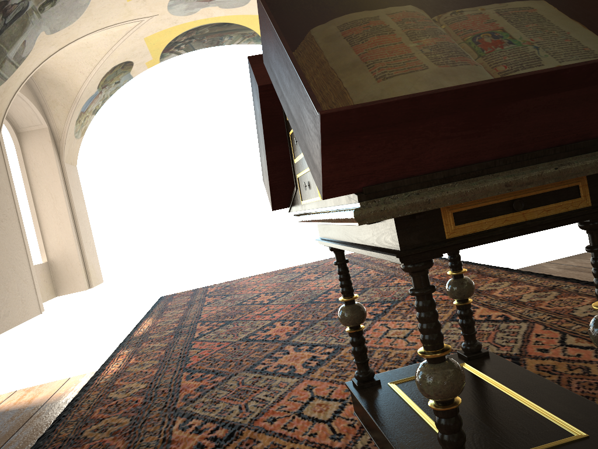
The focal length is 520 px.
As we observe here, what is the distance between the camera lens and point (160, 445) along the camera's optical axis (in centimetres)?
302

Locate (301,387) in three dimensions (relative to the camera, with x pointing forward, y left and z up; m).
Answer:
(3.48, -0.02, -1.03)

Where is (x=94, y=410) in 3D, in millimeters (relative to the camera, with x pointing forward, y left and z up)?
(3929, 1553, -1333)

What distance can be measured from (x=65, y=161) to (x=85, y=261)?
3318mm

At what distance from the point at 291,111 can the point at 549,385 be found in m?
1.73

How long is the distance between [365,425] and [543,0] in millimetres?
2054

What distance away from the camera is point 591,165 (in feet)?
4.76

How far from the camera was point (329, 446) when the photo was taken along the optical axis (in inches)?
101

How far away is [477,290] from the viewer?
5.17 metres

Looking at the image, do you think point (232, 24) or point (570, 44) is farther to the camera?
point (232, 24)

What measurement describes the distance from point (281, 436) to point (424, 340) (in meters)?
1.49

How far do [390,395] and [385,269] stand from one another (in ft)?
17.3

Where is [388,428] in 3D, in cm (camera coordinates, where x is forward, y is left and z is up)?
(225, -39, -84)

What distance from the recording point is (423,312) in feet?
5.33

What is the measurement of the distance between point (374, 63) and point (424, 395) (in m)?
1.02

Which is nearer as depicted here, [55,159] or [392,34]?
[392,34]

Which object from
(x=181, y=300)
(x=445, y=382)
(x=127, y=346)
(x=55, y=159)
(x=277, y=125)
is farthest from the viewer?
(x=55, y=159)

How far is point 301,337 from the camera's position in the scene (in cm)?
481

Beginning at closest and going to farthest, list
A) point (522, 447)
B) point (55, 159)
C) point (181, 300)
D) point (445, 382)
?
1. point (445, 382)
2. point (522, 447)
3. point (181, 300)
4. point (55, 159)

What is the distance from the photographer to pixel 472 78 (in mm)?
1310

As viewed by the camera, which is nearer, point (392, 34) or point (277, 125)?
point (392, 34)

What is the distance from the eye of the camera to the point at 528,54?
1377 mm

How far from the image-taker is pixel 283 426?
2.93 m
